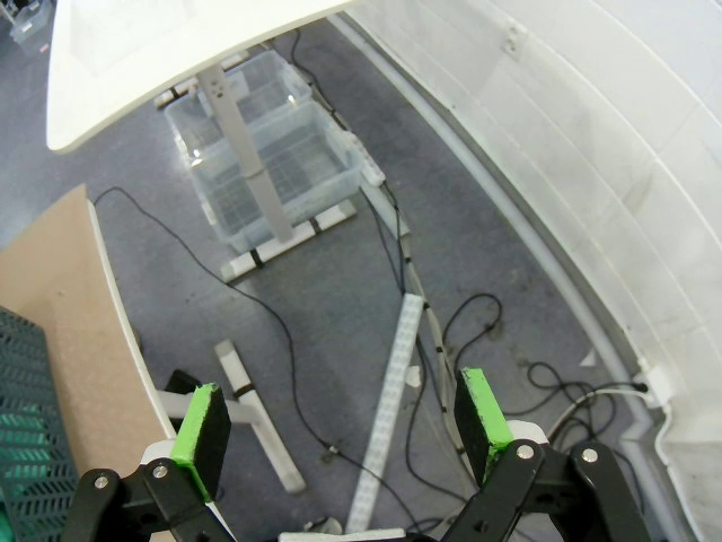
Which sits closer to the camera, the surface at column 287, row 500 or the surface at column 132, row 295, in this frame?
The surface at column 287, row 500
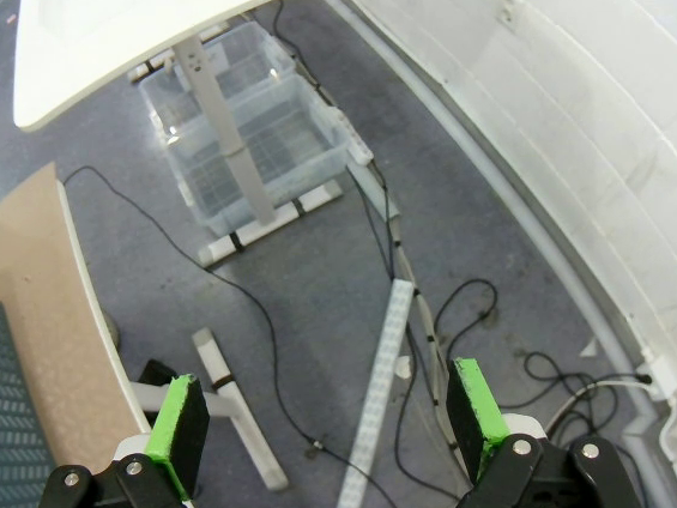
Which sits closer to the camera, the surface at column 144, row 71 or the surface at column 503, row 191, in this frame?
The surface at column 503, row 191
